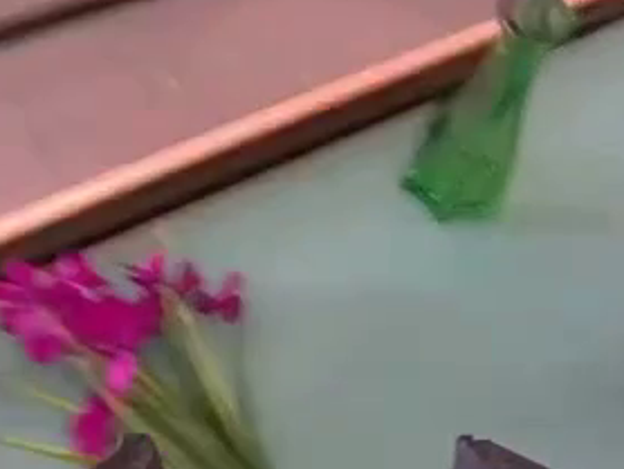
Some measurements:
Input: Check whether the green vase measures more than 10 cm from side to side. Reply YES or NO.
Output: NO.
